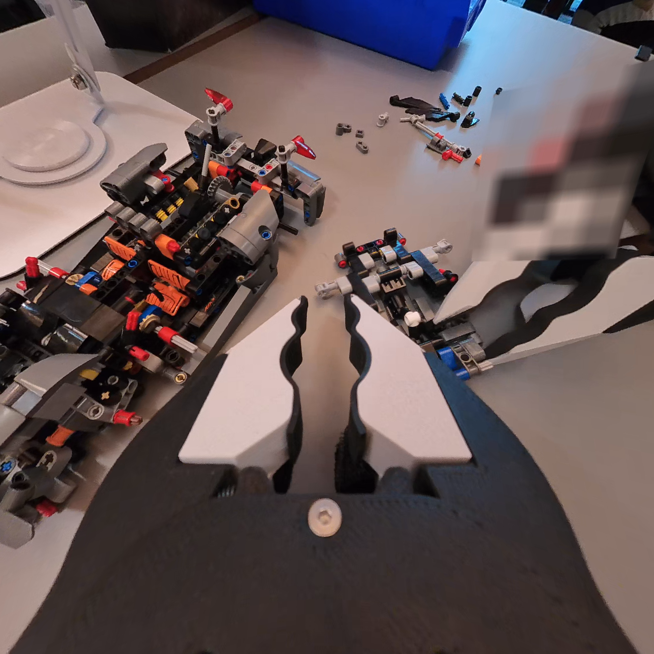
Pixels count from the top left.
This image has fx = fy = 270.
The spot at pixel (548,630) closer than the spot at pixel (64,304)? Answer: Yep.
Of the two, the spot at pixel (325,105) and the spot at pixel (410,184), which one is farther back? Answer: The spot at pixel (325,105).
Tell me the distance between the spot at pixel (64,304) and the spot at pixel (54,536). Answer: Around 115mm.
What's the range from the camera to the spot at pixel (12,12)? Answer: Around 754mm.
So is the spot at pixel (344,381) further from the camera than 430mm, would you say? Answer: Nope.
